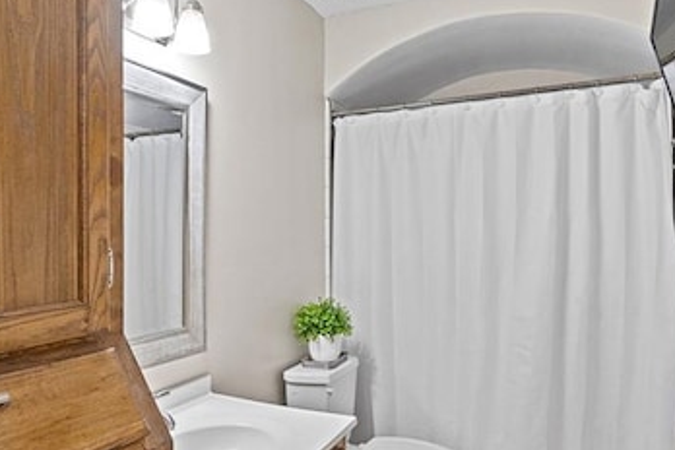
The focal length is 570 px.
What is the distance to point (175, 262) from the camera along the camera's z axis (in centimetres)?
182

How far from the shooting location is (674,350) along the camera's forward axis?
2259mm

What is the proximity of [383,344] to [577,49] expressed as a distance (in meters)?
1.72

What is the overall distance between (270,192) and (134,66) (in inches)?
33.5

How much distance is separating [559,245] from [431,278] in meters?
0.58

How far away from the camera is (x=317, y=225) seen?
9.18 ft

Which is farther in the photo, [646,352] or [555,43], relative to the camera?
[555,43]

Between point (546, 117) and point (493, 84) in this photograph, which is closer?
point (546, 117)

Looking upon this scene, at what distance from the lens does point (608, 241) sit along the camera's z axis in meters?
2.38

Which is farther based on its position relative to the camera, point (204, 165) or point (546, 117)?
point (546, 117)

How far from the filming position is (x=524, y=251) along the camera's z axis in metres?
2.50

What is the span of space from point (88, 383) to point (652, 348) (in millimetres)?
2195

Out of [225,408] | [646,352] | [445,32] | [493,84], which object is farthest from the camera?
[493,84]

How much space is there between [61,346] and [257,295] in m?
1.43

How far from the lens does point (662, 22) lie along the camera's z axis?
148 cm

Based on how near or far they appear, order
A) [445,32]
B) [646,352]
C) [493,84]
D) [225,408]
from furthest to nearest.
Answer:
[493,84], [445,32], [646,352], [225,408]

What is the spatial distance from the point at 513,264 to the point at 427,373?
2.11 feet

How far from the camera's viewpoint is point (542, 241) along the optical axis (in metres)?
2.46

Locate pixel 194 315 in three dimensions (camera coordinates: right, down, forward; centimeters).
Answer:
(-48, 30, 188)

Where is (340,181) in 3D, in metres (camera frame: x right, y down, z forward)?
(0.01, -0.22, 2.88)

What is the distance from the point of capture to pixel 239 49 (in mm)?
2181

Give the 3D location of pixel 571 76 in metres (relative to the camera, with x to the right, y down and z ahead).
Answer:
(1.26, -0.80, 3.16)

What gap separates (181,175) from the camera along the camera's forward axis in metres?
1.86
